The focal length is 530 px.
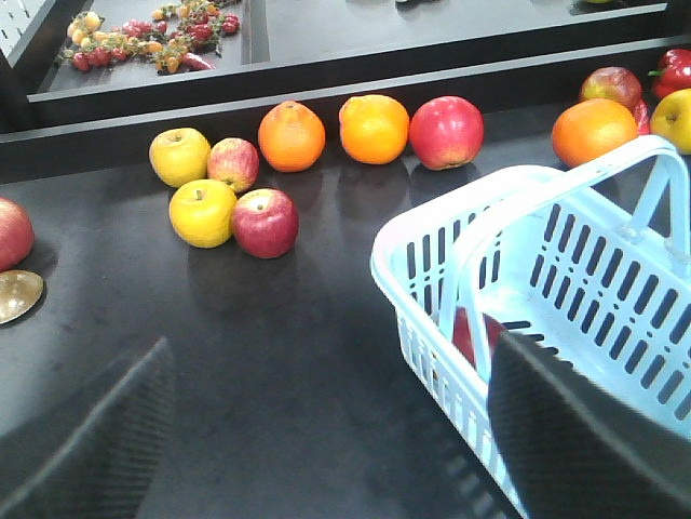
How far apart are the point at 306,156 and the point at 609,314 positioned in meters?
0.403

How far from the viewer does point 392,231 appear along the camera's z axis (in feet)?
1.400

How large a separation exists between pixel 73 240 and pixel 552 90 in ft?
2.251

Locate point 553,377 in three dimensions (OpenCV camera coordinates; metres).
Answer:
(0.038, 0.025, 0.093)

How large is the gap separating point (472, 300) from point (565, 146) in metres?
0.419

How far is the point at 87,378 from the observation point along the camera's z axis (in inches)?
20.77

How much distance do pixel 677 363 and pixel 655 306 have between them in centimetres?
4.7

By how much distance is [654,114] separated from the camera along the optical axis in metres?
0.682

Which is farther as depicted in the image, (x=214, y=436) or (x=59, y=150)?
(x=59, y=150)

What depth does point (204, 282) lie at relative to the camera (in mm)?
607

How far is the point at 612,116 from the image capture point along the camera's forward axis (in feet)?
2.051

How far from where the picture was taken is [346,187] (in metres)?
0.708

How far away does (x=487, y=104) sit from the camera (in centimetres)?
78.8

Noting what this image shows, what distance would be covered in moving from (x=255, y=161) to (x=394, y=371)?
0.339 metres

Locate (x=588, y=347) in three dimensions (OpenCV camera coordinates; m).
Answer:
(0.234, 0.103, 0.492)

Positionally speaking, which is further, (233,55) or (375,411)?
(233,55)

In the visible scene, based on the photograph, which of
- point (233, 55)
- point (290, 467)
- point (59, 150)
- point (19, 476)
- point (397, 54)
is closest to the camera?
point (19, 476)

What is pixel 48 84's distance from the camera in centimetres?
98.6

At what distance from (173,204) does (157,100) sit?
0.936 ft

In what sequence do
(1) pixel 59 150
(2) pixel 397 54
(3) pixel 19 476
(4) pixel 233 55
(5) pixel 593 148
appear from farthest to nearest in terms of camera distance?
(4) pixel 233 55
(2) pixel 397 54
(1) pixel 59 150
(5) pixel 593 148
(3) pixel 19 476

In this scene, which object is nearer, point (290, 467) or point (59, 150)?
point (290, 467)

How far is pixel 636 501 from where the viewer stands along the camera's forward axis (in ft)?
0.225

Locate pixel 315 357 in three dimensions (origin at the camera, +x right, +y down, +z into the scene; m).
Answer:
(-0.015, 0.119, 0.522)
